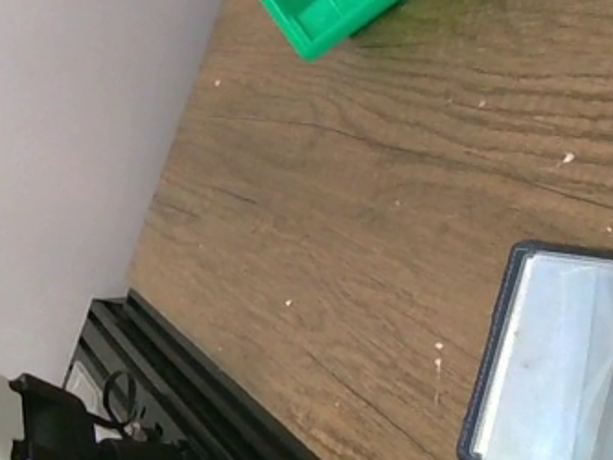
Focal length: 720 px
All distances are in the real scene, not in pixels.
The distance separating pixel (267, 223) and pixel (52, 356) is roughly 36.1 centimetres.
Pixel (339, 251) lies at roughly 44.3 centimetres from the camera.
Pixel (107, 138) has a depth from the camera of 72.5 centimetres.
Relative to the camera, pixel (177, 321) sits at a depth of 59.2 centimetres.
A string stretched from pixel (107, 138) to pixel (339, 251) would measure 37.2 centimetres.
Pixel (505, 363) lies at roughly 31.1 centimetres from the camera.
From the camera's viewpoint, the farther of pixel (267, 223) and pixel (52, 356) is pixel (52, 356).
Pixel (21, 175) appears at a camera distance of 69.1 centimetres.
